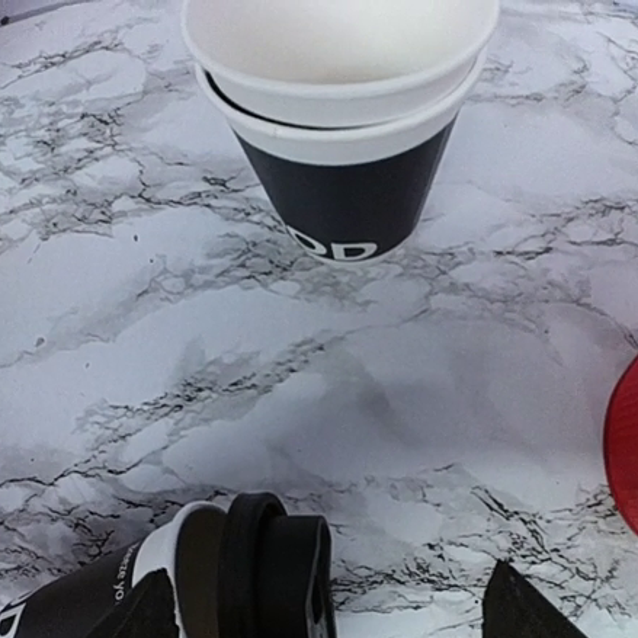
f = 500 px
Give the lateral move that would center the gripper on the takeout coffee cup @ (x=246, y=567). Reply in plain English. Seen from the wrist camera, the takeout coffee cup @ (x=246, y=567) is offset from the fingertips by 0.8 inches left.
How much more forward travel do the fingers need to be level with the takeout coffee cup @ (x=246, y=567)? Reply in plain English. Along where the gripper points, the separation between its tips and the takeout coffee cup @ (x=246, y=567) is 0.9 inches.
